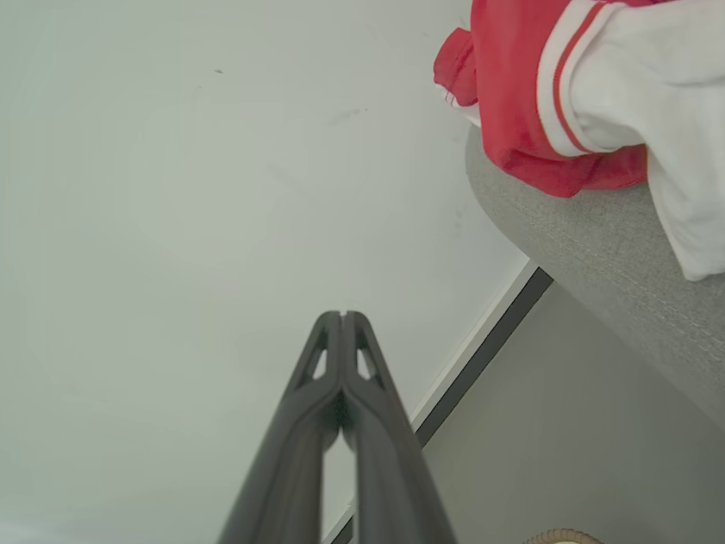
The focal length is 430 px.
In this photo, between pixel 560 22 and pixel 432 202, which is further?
pixel 432 202

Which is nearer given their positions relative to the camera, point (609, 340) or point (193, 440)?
point (609, 340)

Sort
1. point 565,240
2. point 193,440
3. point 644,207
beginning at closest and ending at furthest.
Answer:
point 644,207 < point 565,240 < point 193,440

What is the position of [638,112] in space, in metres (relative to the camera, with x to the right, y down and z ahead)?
(0.097, -0.056, 0.152)

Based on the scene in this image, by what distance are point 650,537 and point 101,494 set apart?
92.3 centimetres

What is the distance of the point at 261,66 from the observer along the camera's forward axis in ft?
1.700

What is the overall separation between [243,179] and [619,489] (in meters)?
0.619

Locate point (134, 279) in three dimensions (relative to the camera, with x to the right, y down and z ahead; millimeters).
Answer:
(-343, 11, 607)

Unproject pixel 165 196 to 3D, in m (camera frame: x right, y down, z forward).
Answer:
(-0.272, -0.103, 0.565)

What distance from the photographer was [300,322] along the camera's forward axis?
0.674 m

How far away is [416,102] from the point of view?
1.842 ft

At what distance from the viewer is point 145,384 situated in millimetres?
683

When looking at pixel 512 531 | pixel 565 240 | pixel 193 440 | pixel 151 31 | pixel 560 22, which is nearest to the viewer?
pixel 560 22

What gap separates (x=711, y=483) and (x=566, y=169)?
41.5cm

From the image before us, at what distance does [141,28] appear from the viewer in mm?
483

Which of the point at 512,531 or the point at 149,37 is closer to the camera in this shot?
the point at 149,37

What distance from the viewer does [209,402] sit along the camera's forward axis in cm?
71.7

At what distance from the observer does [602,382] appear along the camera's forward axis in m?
0.574

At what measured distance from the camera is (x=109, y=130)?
0.522 metres

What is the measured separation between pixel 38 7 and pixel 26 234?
0.287m

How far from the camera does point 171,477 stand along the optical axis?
78.0 centimetres

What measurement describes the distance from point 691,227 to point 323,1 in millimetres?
487

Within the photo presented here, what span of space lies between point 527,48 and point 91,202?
0.575 metres
